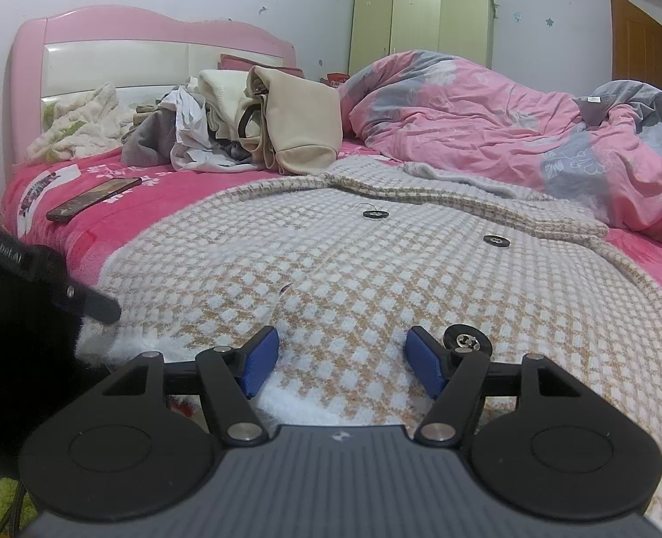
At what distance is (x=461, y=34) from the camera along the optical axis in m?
1.741

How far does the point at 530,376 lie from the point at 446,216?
28.3 cm

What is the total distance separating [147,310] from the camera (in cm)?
18.2

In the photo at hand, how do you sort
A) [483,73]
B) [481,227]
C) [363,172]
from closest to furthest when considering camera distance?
[481,227], [363,172], [483,73]

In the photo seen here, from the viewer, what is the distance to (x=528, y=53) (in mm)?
1797

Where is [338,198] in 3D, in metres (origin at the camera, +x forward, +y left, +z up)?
(0.408, -0.009, 0.089)

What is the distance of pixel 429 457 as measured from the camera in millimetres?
50

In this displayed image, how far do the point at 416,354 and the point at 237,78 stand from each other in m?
0.691

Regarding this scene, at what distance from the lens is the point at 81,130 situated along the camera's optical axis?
2.320 feet

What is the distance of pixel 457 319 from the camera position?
0.171 m

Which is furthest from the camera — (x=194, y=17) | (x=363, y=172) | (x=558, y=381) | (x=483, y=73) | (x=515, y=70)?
(x=515, y=70)

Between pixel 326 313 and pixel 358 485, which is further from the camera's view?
pixel 326 313

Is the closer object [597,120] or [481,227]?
[481,227]

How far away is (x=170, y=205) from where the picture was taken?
1.172 feet

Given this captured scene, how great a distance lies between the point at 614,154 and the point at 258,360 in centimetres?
71.8

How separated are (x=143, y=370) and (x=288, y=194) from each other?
340mm

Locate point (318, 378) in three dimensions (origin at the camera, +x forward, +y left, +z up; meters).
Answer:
(0.138, 0.006, -0.047)

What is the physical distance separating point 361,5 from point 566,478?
283.7 cm

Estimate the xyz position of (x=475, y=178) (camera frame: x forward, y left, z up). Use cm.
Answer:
(49.8, -24.0, 15.1)

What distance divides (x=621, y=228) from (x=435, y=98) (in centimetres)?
67.2

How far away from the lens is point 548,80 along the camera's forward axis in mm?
1788

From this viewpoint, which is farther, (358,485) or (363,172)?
(363,172)

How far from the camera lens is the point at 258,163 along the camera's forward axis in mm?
611
